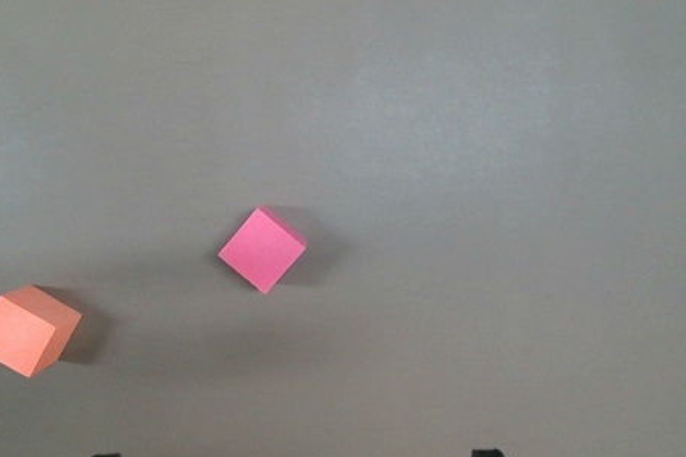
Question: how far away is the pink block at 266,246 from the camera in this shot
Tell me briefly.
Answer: About 55.8 cm from the camera.

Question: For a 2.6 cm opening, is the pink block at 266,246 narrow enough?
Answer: No.

